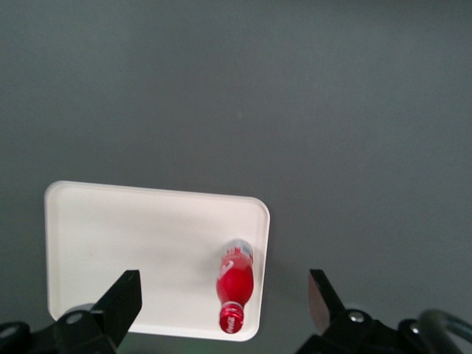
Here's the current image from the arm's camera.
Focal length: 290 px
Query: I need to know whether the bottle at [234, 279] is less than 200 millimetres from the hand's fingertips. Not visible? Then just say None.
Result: No.
